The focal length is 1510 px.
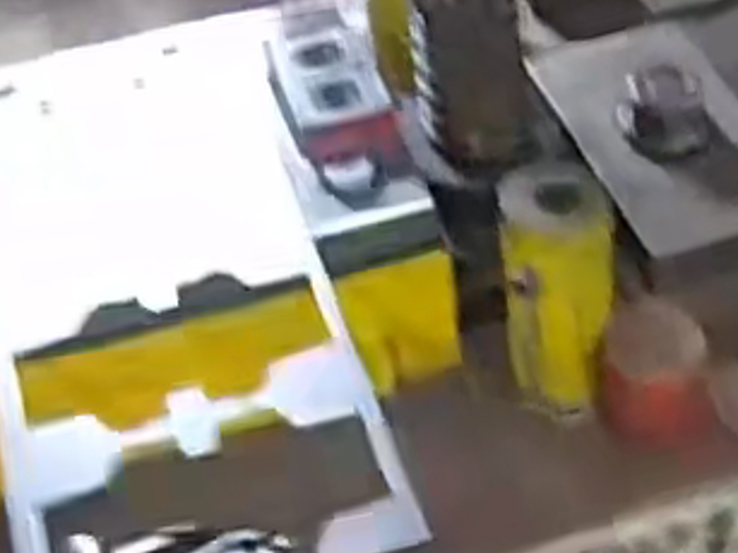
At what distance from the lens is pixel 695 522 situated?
0.564 metres

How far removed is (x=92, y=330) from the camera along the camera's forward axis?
54.0cm

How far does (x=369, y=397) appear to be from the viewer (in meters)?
0.501

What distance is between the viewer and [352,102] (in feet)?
1.985

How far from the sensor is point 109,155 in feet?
1.985

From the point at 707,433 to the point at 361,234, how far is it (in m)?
0.153

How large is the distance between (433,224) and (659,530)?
0.143 meters

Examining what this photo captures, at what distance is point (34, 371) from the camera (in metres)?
0.535

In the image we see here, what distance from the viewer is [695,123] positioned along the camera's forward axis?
658mm

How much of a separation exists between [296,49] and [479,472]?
0.634 feet

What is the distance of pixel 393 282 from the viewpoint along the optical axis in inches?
23.25

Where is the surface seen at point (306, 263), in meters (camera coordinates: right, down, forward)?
(-0.022, -0.005, 0.551)

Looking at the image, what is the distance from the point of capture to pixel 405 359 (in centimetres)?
59.7

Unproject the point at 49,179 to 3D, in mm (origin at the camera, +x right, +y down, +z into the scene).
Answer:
(-124, -38, 599)

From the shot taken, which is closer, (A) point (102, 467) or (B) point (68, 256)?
(A) point (102, 467)

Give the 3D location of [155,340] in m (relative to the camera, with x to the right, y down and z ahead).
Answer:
(-0.075, 0.023, 0.542)

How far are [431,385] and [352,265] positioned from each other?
0.075 m

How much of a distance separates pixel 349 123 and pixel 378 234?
56mm

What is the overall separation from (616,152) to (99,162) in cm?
22.3
